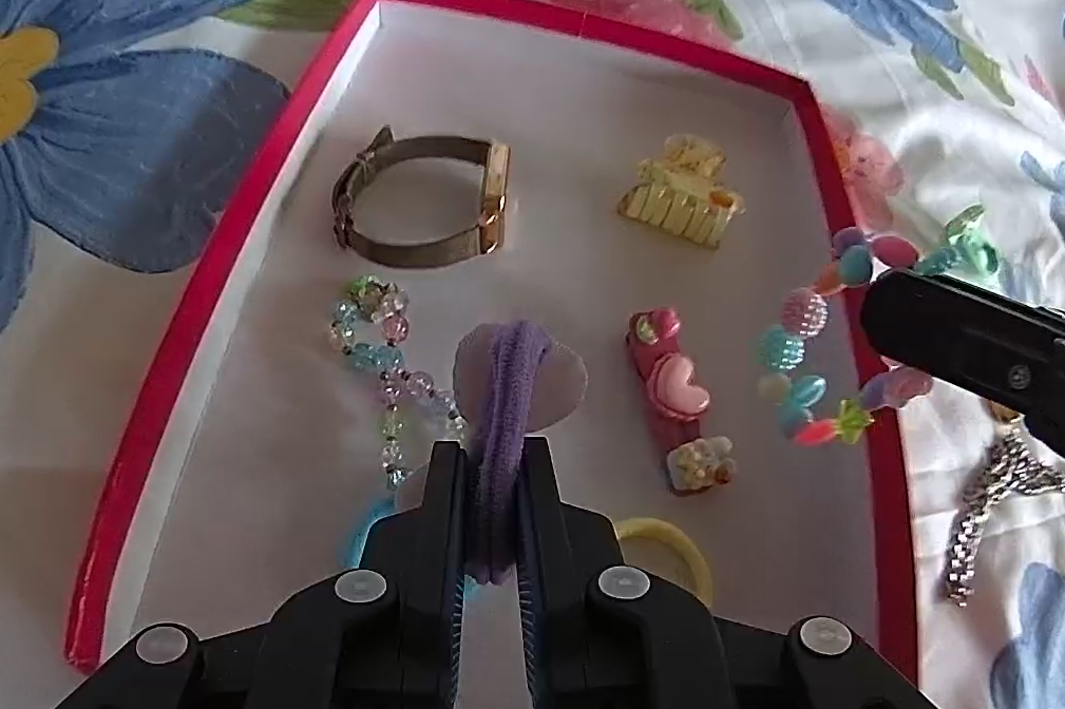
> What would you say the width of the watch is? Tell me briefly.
Just about 59 millimetres.
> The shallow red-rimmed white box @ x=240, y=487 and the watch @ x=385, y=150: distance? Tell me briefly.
127 millimetres
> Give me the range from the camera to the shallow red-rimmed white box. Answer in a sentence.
That's 161 millimetres.
